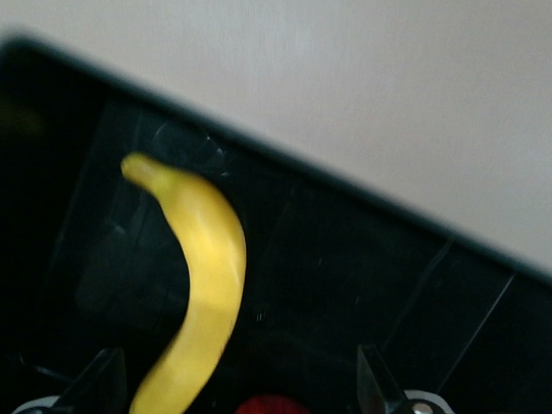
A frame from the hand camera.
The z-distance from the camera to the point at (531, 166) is 0.263 m.
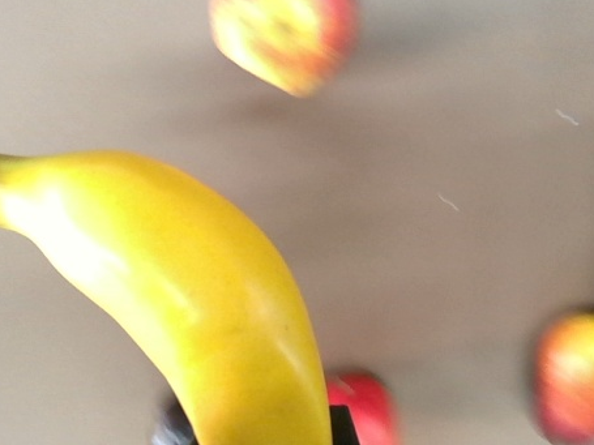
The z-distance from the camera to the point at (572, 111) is 0.312 m.
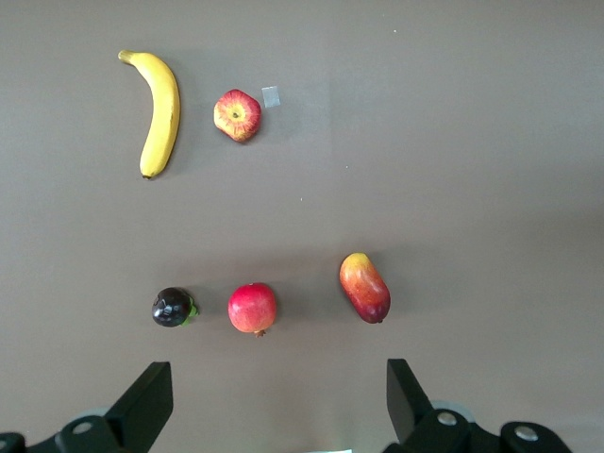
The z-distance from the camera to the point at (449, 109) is 0.580 m.
